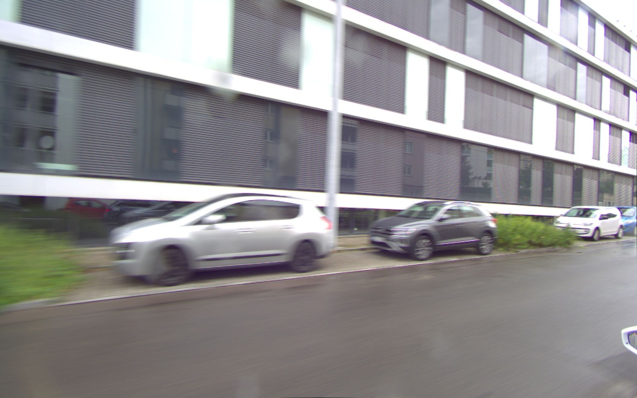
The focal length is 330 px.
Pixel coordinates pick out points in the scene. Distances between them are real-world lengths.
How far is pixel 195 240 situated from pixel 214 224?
45cm

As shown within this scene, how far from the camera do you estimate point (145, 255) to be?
556cm

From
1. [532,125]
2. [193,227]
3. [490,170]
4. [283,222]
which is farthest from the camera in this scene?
[532,125]

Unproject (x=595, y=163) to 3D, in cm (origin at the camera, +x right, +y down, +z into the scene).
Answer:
(2066, -273, 2456)

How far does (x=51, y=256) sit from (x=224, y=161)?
572cm

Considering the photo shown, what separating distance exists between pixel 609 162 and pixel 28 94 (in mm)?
34948

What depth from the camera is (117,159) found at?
946 centimetres

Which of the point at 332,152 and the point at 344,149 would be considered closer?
the point at 332,152

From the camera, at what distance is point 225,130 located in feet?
36.1

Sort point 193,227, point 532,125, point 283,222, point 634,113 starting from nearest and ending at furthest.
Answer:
1. point 193,227
2. point 283,222
3. point 532,125
4. point 634,113

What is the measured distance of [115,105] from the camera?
9442 millimetres

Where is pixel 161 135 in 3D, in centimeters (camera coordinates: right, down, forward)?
(-488, -194, 999)

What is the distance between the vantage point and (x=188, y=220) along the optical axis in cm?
587

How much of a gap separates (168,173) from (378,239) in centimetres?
666

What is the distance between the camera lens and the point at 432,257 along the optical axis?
8862mm

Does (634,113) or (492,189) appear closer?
(492,189)

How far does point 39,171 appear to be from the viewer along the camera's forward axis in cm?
833

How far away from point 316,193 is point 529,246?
7.59 metres

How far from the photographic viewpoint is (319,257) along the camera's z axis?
8234 mm

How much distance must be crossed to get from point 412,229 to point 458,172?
32.7ft

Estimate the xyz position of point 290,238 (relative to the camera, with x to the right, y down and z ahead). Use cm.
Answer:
(-63, 73, 670)

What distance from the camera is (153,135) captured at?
9888mm

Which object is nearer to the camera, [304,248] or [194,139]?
[304,248]
